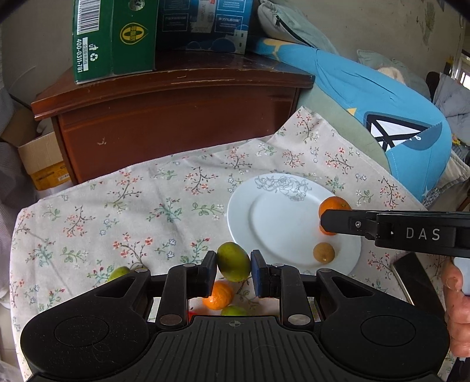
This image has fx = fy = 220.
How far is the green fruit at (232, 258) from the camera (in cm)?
14.7
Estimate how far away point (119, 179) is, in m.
0.316
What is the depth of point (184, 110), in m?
0.317
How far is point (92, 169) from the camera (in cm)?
29.8
